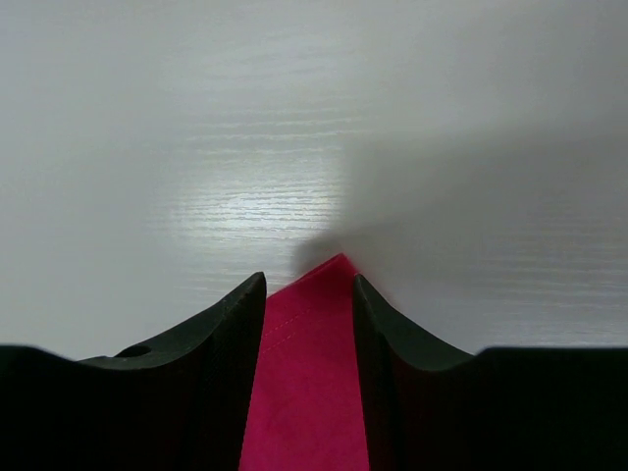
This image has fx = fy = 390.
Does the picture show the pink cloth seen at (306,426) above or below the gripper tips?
Below
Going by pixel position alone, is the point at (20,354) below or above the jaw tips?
Below
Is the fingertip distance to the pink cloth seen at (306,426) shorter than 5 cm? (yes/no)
No
